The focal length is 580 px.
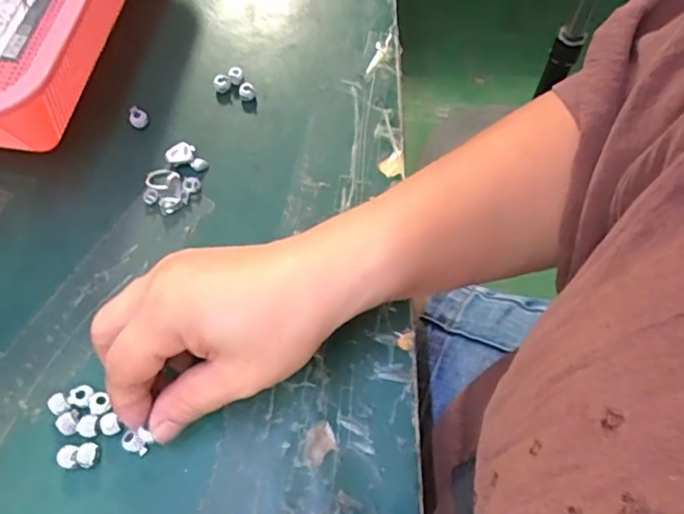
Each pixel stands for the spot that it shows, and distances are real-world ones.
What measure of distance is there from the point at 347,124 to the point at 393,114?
30mm

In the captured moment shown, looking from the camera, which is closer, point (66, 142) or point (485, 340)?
point (66, 142)

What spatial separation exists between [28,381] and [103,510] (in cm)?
7.9

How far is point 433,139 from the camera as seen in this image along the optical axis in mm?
1296

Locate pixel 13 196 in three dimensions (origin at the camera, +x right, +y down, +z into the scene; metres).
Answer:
(-0.194, -0.036, 0.345)

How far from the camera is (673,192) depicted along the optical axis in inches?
7.38

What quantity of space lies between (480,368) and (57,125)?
1.062 ft

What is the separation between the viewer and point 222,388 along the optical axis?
0.816 feet

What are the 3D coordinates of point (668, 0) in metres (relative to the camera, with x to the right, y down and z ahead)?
(0.169, -0.133, 0.302)

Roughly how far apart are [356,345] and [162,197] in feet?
0.47

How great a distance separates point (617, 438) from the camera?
172 millimetres

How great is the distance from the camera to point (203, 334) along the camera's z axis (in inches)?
9.27

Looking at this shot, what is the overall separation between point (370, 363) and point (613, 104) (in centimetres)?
17.2

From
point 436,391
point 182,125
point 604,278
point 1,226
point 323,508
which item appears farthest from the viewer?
point 436,391

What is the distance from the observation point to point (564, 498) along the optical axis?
18.3 cm

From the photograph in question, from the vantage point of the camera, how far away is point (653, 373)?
0.558 feet

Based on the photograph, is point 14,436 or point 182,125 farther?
point 182,125

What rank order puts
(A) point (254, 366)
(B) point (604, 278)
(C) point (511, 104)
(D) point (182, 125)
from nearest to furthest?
(B) point (604, 278), (A) point (254, 366), (D) point (182, 125), (C) point (511, 104)

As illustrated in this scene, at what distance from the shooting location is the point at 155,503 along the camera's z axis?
275 millimetres

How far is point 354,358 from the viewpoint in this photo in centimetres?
30.3

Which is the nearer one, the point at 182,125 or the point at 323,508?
the point at 323,508

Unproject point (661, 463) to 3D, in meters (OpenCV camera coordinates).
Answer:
(0.088, 0.057, 0.161)

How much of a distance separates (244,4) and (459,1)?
1153 millimetres
